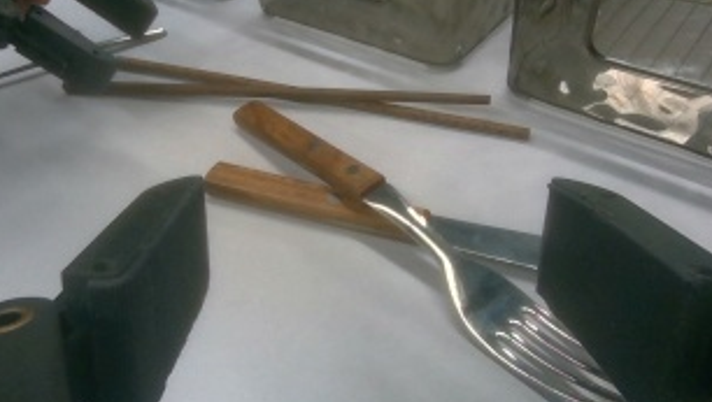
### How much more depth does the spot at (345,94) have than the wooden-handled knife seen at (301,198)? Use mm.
52 mm

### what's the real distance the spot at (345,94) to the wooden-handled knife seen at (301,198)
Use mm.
76 mm

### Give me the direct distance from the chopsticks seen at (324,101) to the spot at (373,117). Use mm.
29 mm

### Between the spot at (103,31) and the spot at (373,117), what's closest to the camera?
The spot at (373,117)

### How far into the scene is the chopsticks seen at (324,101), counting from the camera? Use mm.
256 mm

